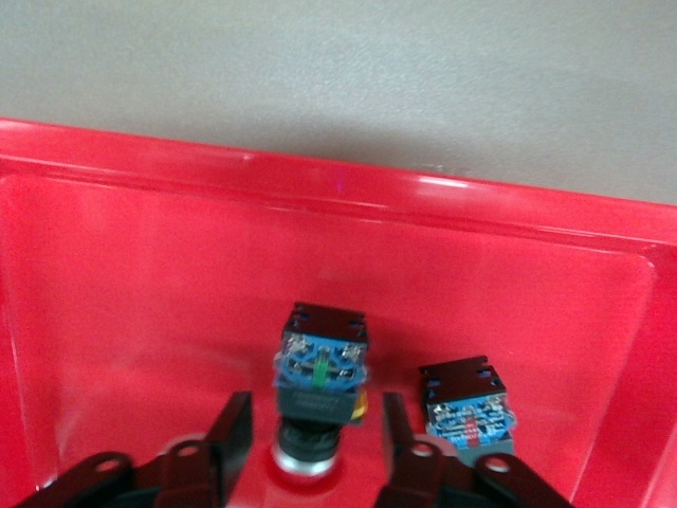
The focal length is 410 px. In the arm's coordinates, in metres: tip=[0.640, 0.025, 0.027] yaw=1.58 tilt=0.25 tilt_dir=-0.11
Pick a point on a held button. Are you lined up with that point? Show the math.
Held button: pixel (319, 369)
Spot straight below the gripper: (317, 405)
Error right in the image: about 0.001 m
Error up in the image: about 0.014 m
Image right, in the arm's axes = (cos(yaw), sin(yaw)) = (cos(1.58), sin(1.58)) = (-0.009, 1.000)
Image up, in the arm's axes = (-sin(yaw), cos(yaw)) = (-1.000, -0.009)
Move = error right * image right + error up * image up = 0.001 * (-0.009, 1.000) + 0.014 * (-1.000, -0.009) = (-0.014, 0.001) m
New position = tip + move = (0.640, 0.025) + (-0.014, 0.001) = (0.626, 0.026) m
Length of the move = sqrt((-0.014)^2 + 0.001^2) = 0.014 m
Lined up (within 0.02 m)? 0.014 < 0.02, so yes
